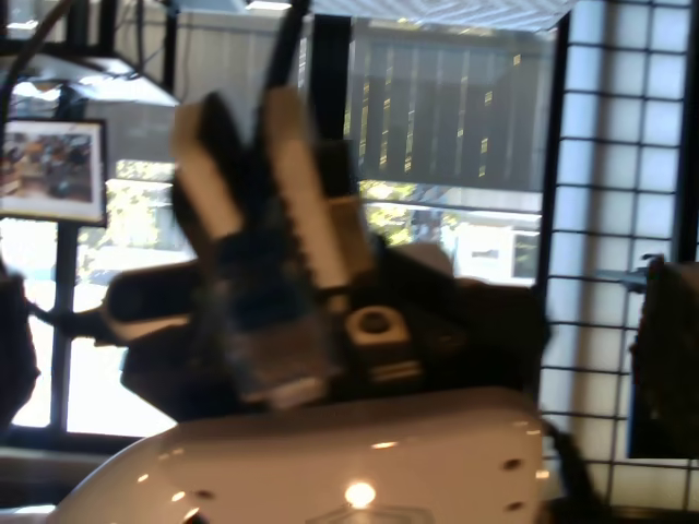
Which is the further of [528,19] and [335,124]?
[335,124]

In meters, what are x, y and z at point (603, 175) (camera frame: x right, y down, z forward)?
(0.917, -0.325, 2.394)

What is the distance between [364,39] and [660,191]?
1.284m

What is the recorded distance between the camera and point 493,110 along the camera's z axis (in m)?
2.701

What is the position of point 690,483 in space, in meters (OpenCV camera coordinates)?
(1.268, 0.799, 2.470)

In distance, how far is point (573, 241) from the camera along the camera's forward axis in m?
2.420

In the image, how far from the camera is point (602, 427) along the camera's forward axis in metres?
2.467

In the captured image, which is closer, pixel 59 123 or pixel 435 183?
pixel 59 123

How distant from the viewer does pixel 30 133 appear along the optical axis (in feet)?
6.780

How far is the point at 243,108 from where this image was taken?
8.313 feet

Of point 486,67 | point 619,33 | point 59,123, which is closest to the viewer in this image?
point 59,123

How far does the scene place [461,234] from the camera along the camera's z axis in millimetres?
2783

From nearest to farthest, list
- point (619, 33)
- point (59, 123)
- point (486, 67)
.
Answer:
point (59, 123) → point (619, 33) → point (486, 67)

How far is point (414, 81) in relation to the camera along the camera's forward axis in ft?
8.960

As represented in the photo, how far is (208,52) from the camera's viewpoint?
251.1 cm

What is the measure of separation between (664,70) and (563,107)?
36.2 centimetres

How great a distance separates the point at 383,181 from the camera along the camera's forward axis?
9.206 ft

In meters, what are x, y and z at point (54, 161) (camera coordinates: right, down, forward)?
(-0.901, -0.324, 2.065)

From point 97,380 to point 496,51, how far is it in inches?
78.36

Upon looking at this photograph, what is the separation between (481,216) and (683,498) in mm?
1297

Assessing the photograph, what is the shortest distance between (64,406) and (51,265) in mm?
583

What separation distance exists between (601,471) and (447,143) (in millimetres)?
1393

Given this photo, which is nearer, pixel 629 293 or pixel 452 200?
pixel 629 293
